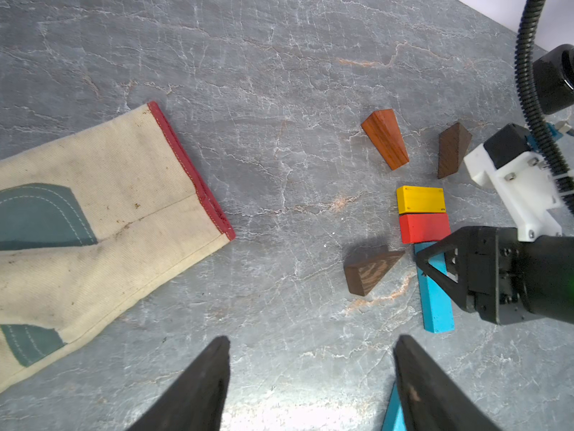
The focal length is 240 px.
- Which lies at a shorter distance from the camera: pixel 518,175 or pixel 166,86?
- Pixel 518,175.
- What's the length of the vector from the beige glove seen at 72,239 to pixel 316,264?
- 0.195 meters.
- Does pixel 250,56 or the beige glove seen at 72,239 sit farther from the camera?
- Pixel 250,56.
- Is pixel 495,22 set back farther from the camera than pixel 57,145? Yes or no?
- Yes.
